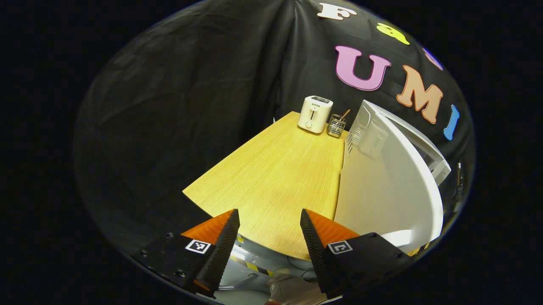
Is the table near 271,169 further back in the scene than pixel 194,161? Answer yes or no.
No

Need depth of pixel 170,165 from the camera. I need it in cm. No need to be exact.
37

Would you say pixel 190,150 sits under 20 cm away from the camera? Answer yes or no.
No

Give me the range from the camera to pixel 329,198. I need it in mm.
326

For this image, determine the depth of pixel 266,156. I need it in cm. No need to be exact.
43

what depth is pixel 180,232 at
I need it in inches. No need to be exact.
20

